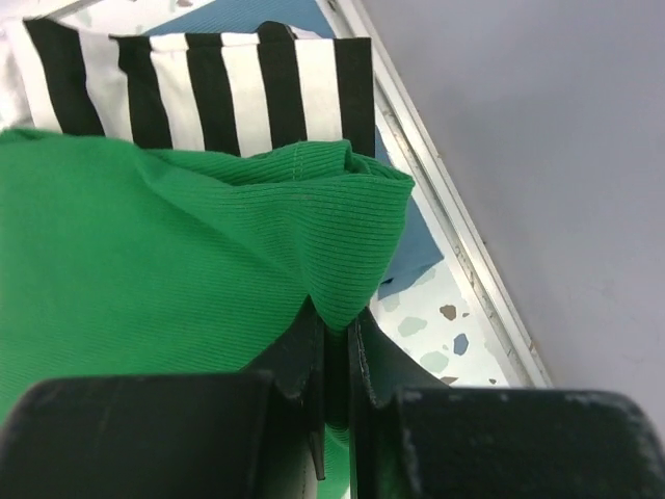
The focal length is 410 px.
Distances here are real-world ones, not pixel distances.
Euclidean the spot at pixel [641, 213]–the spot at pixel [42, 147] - 27 cm
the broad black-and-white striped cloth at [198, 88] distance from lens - 20 cm
